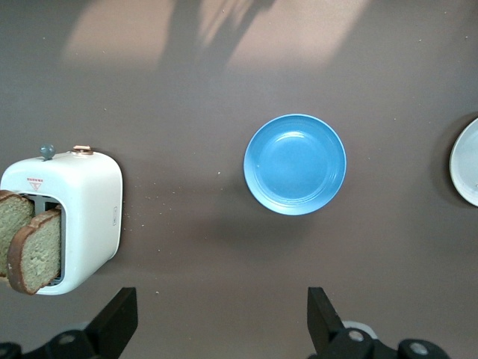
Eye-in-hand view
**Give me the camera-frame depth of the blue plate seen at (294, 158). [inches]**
22.8 in

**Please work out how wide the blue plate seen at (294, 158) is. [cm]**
19.8 cm

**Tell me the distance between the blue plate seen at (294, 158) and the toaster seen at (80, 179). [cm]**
38.3 cm

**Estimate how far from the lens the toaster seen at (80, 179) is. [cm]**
44.9 cm

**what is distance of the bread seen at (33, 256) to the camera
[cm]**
40.3 cm

